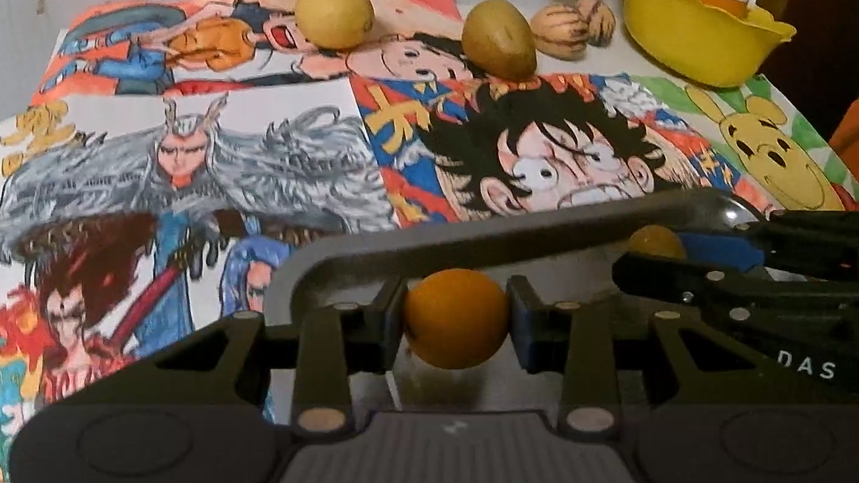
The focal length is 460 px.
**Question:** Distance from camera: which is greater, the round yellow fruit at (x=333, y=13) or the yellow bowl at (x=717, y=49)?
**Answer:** The yellow bowl, it's more distant.

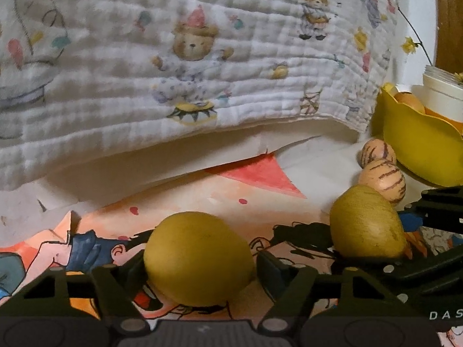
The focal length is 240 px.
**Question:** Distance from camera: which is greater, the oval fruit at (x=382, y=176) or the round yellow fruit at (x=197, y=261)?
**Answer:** The oval fruit, it's more distant.

